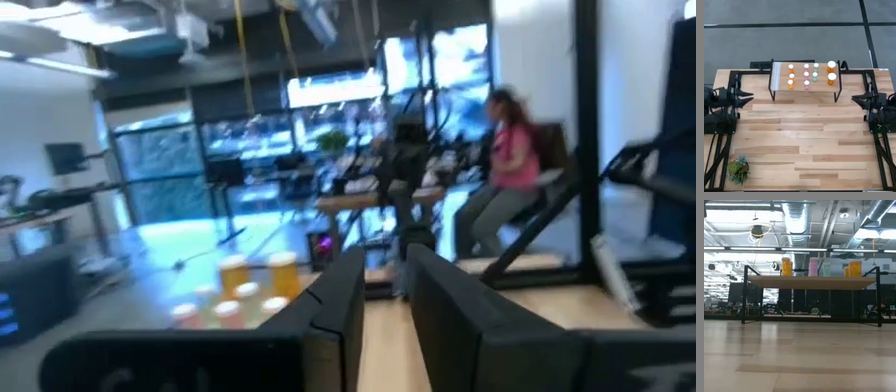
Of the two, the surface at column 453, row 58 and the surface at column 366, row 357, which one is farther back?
the surface at column 453, row 58
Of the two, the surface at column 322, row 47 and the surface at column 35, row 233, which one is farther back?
the surface at column 322, row 47
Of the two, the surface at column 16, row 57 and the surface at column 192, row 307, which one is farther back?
the surface at column 16, row 57
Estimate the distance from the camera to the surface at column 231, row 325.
roughly 0.39 metres
